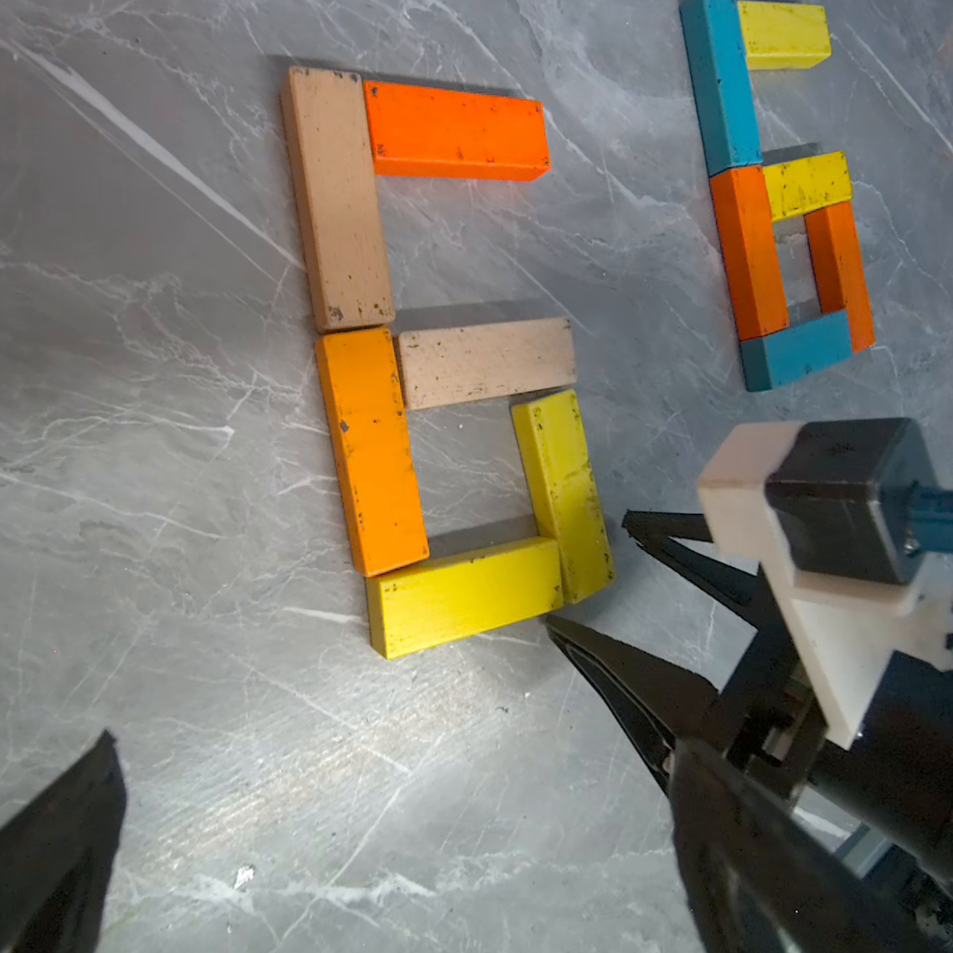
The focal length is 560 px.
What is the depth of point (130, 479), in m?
0.191
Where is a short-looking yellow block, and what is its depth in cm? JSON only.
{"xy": [785, 30], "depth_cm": 33.7}
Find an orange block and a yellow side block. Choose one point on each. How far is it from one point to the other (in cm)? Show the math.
Orange block: pixel (440, 135), depth ≈ 23.1 cm
Yellow side block: pixel (450, 599), depth ≈ 23.0 cm
Offset across the image ≈ 17.8 cm
Depth offset = 23.1 − 23.0 = 0.1 cm
Total distance = √(offset across the image² + depth offset²) = √(17.8² + 0.1²) = 17.8 cm
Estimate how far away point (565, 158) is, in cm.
27.9
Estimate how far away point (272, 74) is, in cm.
21.5
